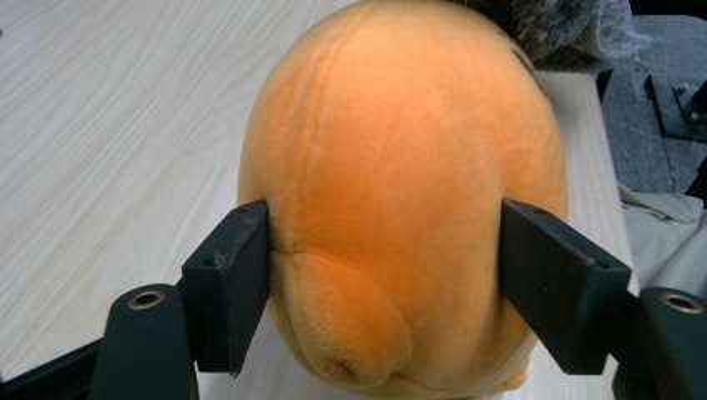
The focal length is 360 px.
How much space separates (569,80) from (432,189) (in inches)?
9.01

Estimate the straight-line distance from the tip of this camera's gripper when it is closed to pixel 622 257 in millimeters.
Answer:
136

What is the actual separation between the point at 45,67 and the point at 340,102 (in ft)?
1.111

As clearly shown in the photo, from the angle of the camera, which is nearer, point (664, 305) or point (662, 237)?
point (664, 305)

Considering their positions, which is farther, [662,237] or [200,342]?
[662,237]

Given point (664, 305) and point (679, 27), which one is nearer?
point (664, 305)

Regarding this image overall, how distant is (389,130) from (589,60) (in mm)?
146

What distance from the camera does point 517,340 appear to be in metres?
0.094

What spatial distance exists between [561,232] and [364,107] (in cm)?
4.9

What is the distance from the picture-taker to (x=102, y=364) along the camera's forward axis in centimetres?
5.0

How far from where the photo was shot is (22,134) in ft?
0.817

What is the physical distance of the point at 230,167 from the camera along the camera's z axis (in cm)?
22.0

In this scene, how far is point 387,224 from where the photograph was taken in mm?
81

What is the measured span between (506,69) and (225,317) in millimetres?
91

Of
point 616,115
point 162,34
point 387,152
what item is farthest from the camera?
point 616,115

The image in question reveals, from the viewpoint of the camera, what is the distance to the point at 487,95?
0.092 metres

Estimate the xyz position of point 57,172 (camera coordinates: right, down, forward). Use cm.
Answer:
(-18.7, -1.8, 22.7)

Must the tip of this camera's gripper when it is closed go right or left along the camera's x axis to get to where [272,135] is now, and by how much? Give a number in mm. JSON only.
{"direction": "left", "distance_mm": 30}

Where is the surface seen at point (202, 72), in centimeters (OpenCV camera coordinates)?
(-11.7, -9.9, 27.8)

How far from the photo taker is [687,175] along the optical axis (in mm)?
1007

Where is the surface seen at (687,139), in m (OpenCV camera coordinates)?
(1.001, -0.183, 1.076)

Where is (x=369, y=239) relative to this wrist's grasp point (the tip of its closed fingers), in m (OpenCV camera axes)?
(-0.006, 0.001, -0.032)

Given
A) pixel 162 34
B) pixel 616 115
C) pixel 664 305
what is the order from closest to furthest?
1. pixel 664 305
2. pixel 162 34
3. pixel 616 115

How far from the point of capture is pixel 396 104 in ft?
0.271

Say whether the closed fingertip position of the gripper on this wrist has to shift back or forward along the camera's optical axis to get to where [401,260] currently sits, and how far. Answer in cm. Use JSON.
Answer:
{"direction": "back", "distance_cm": 3.1}

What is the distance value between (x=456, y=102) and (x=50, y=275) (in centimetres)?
21.5

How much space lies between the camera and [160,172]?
0.222 m
